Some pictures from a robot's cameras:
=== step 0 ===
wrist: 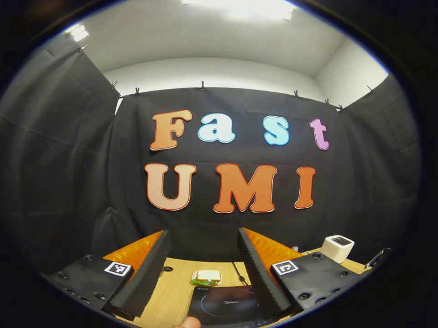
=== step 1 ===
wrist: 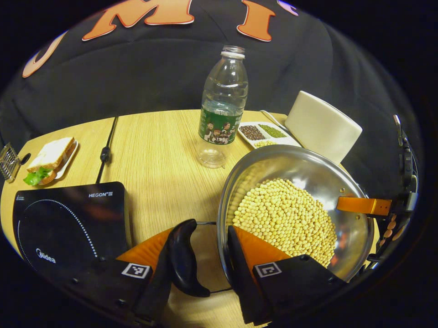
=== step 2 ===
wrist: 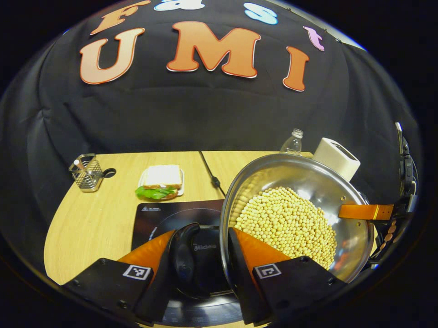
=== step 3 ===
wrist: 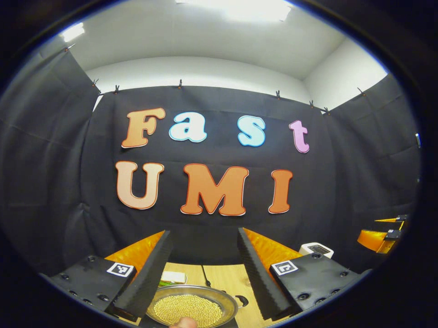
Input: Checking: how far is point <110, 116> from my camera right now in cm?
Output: 80.4 centimeters.
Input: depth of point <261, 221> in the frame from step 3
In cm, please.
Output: 72.5 centimeters.
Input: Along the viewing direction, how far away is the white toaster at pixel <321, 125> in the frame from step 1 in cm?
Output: 31.1 centimeters.
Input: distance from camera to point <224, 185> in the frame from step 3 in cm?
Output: 74.7 centimeters.
